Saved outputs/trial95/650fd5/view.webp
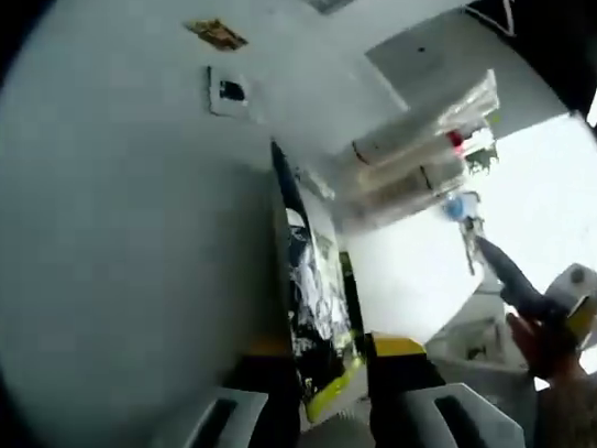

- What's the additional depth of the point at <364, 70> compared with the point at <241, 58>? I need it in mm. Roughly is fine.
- around 475 mm
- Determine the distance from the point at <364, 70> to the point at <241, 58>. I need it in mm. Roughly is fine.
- around 664 mm
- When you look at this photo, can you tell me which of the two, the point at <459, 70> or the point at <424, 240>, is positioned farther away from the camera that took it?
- the point at <459, 70>
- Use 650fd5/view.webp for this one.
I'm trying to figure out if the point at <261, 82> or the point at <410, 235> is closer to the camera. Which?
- the point at <261, 82>
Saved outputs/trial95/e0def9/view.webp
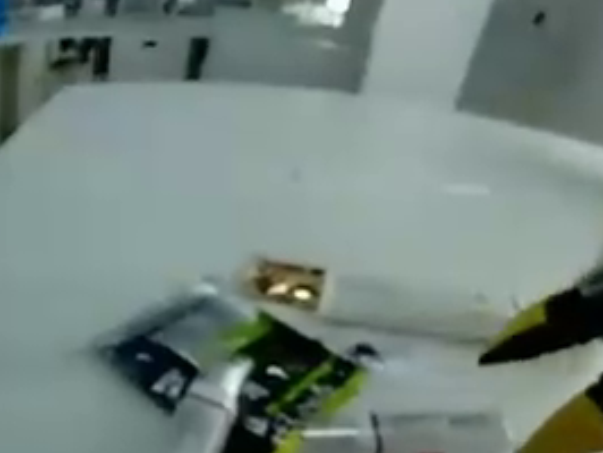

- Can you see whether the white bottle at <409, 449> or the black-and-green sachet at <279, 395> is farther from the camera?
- the black-and-green sachet
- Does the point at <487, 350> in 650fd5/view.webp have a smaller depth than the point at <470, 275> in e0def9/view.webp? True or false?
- false
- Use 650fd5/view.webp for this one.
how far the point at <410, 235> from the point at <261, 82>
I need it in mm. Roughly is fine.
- around 301 mm
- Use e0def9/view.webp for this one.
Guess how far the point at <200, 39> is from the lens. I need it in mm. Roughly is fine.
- around 2145 mm
